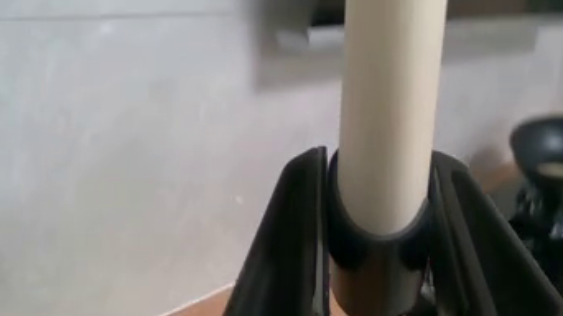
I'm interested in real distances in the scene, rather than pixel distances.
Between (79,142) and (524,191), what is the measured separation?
0.770m

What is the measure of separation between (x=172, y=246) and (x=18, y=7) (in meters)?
0.342

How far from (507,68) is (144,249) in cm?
84.0

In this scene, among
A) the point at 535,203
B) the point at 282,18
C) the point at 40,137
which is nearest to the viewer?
the point at 40,137

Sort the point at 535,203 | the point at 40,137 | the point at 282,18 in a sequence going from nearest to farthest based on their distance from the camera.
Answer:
the point at 40,137 → the point at 282,18 → the point at 535,203

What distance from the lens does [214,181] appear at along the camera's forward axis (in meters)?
0.751

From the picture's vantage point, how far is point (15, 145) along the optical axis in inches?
22.45

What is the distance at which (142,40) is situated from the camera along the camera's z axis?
0.624 meters

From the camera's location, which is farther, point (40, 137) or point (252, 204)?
point (252, 204)

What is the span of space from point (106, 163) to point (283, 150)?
27.2cm

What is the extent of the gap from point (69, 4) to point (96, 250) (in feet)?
0.924

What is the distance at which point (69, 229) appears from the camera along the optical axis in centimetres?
63.3

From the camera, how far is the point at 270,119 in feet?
2.575

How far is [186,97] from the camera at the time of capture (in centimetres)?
68.0

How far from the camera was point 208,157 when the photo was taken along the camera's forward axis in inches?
28.77

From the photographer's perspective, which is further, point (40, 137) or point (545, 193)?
point (545, 193)

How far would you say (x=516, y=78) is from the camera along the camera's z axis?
115.2 cm

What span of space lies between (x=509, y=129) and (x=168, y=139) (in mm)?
838

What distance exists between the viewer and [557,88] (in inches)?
51.00

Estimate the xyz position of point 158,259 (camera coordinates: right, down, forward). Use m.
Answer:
(-0.162, 0.136, 0.728)

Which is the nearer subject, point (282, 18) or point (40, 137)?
point (40, 137)

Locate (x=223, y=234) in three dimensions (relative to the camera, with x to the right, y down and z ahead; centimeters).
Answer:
(-8.4, 11.2, 79.4)

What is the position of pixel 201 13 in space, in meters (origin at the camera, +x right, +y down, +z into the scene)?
(-0.092, -0.170, 0.660)
